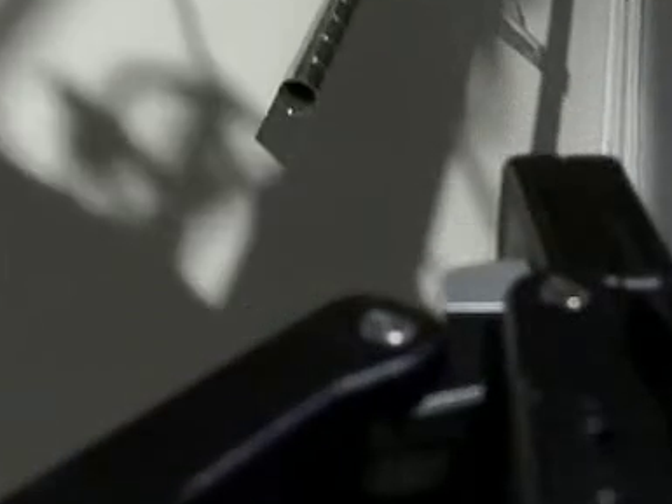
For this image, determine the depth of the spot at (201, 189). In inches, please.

25.4 inches.

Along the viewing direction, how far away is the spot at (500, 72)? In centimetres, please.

98.8 centimetres.

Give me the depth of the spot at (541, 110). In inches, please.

40.1 inches.

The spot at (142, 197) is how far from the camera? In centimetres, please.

60.7 centimetres.

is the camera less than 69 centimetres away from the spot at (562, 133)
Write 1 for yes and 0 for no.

0

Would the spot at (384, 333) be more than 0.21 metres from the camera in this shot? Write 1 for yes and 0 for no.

0

